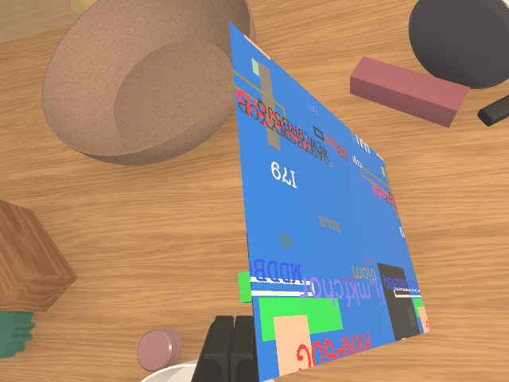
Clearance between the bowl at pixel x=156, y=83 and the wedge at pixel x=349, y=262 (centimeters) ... 6
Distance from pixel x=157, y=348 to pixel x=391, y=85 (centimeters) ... 27
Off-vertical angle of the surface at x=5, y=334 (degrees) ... 90
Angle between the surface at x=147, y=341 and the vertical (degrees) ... 90
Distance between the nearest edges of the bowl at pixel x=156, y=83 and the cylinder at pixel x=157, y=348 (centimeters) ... 13
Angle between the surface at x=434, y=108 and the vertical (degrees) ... 0
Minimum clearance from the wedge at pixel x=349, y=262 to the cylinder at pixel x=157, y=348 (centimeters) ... 10
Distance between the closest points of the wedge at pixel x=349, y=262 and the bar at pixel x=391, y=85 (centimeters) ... 5
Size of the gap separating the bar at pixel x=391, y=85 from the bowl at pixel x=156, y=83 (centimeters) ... 8
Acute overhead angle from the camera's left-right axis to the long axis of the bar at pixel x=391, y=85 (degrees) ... 34
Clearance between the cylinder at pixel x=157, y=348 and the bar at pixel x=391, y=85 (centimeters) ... 25
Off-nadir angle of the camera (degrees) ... 26
